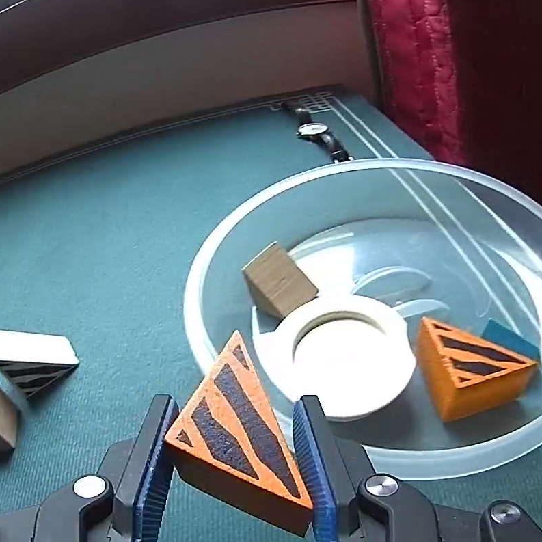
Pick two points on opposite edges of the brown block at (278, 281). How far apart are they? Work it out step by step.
Physical size ≈ 3.4 cm
Opposite edges: (254, 302), (297, 266)
Apparent size = √((297 - 254)² + (302 - 266)²) = 56 px
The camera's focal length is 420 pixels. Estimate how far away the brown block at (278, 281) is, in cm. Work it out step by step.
Depth = focal length · physical size / apparent size = 420 · 3.4 / 56 = 25.5 cm
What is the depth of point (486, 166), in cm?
33.0
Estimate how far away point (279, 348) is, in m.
0.196
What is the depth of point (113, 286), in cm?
29.7
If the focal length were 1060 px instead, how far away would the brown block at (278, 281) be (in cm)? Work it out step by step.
Depth = focal length · physical size / apparent size = 1060 · 3.4 / 56 = 64.4 cm
